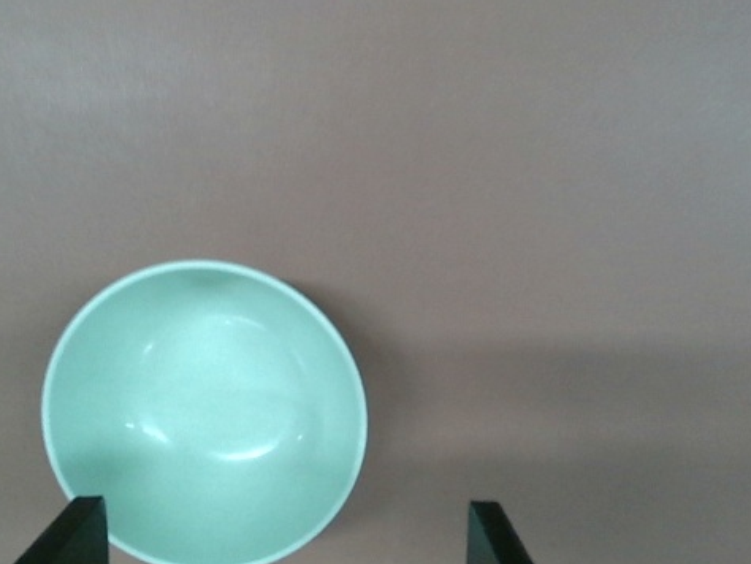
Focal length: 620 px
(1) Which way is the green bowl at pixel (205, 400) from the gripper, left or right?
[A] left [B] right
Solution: [A] left
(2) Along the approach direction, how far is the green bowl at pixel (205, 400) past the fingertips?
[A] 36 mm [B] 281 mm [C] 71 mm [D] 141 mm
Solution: [D] 141 mm
